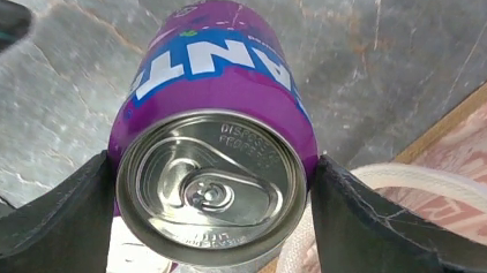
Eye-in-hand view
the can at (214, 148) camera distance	12 cm.
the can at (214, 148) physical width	6 cm.
